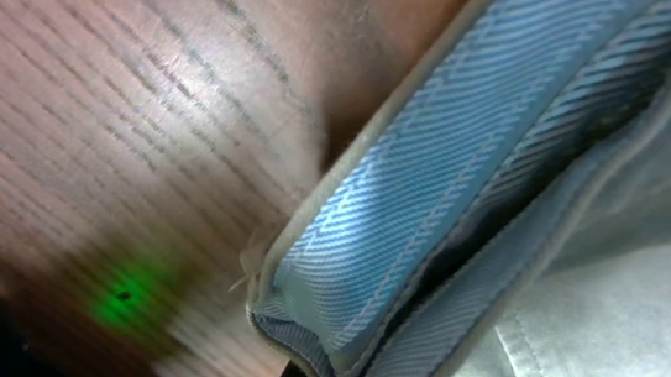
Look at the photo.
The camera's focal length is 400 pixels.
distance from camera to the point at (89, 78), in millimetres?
97mm
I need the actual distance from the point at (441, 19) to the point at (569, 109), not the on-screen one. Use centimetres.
4.2cm
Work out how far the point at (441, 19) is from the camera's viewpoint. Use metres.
0.089m
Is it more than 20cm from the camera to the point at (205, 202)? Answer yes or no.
no
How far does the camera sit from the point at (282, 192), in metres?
0.107m
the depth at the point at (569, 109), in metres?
0.101m
